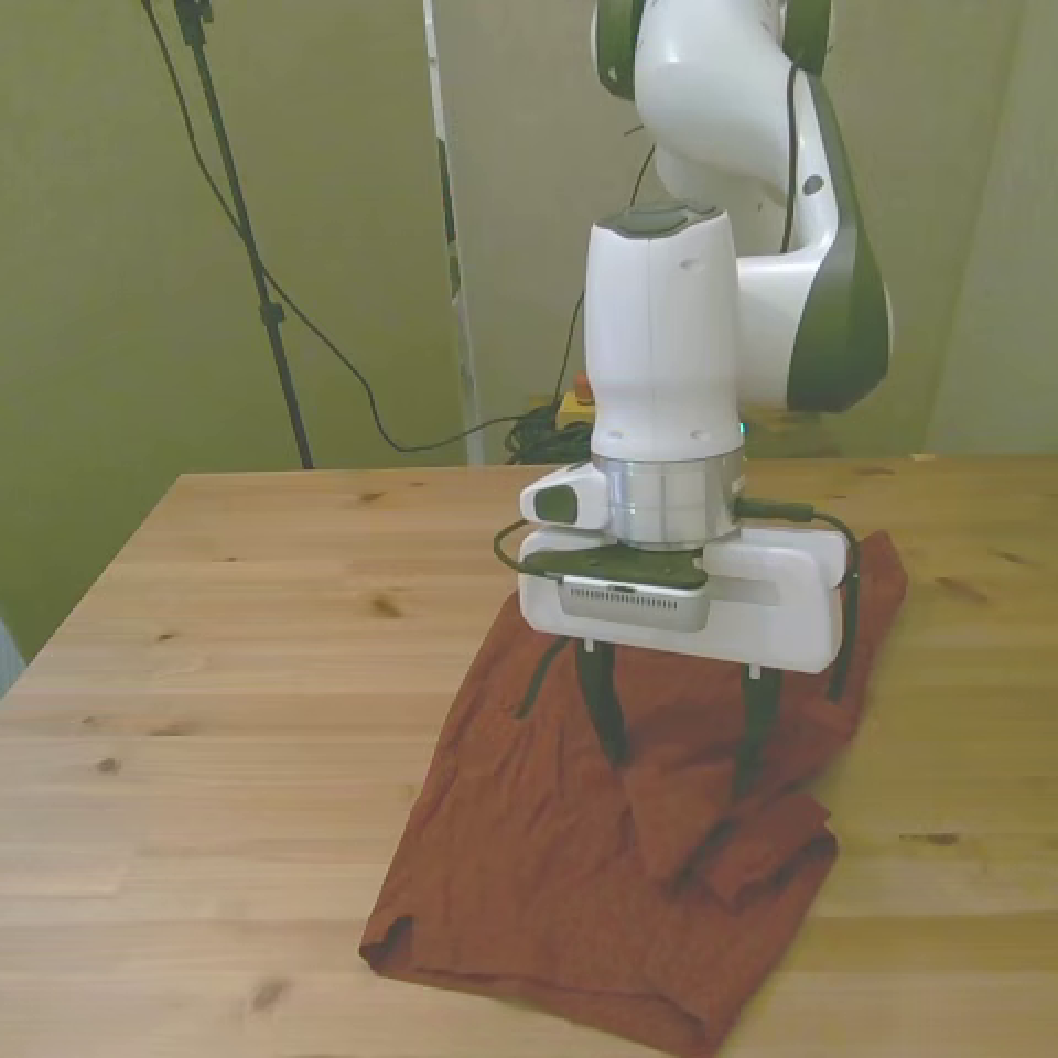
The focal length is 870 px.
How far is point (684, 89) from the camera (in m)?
0.604
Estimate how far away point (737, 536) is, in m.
0.484
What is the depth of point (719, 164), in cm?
64.0
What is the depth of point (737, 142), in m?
0.611
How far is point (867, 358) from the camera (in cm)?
50.6
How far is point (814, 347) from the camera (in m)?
0.502
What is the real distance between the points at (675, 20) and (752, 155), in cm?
10.8
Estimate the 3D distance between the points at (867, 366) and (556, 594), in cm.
23.2
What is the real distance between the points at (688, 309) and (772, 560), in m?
0.143
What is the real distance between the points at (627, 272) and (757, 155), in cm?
24.0
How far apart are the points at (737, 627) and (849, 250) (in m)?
0.234
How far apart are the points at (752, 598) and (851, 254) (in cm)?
21.2
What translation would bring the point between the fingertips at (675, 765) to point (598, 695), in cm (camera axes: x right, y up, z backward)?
-5.1, 4.7, 0.2
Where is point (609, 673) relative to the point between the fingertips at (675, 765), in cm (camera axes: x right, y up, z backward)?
-4.4, 6.2, 0.9
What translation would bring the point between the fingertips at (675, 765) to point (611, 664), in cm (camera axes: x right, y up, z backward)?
-4.2, 6.8, 0.7
